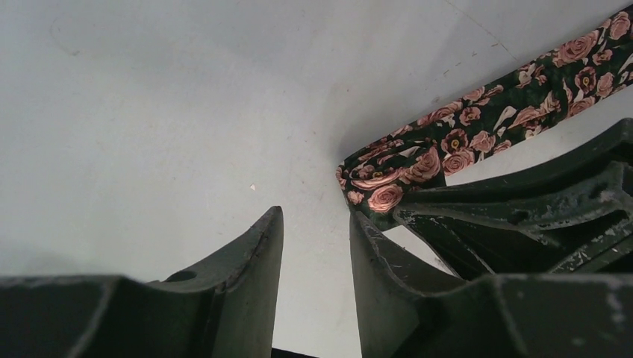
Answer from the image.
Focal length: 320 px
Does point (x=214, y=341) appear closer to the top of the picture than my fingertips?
no
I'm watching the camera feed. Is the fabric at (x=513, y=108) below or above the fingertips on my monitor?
above
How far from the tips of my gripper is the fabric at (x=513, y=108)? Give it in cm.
20.3 cm
